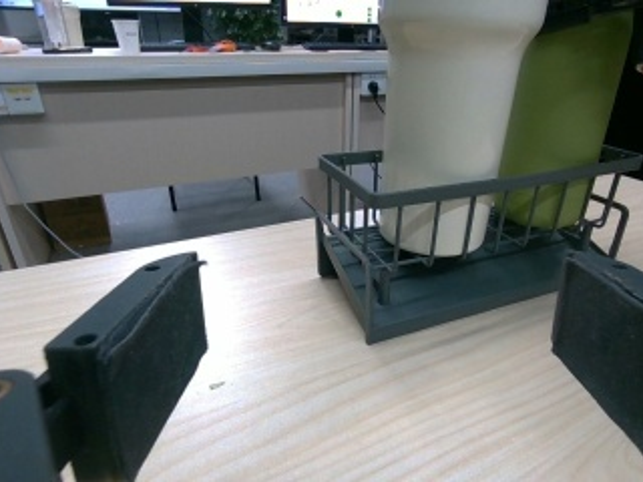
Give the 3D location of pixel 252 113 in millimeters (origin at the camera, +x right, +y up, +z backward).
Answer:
(-234, 437, -1507)

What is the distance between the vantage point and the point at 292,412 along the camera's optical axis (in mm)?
238

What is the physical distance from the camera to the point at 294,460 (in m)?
0.211

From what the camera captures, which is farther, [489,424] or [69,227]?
[69,227]

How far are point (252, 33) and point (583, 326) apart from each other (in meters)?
2.012

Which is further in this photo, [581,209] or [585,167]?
[581,209]

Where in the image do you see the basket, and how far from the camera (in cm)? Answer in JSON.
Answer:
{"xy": [463, 302], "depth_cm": 30.6}

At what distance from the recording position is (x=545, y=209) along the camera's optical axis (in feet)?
1.102

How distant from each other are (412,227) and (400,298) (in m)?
0.051

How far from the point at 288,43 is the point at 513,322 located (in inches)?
72.43

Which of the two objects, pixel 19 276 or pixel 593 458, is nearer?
pixel 593 458

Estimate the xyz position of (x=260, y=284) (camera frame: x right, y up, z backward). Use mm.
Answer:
(-49, -35, -361)

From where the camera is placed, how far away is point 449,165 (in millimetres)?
264

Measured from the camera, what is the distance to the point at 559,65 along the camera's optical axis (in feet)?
0.929

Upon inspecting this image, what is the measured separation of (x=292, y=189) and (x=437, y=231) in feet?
7.166

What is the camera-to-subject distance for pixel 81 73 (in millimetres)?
1251

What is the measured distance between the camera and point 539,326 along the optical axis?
302 millimetres

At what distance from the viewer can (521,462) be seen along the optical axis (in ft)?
0.673
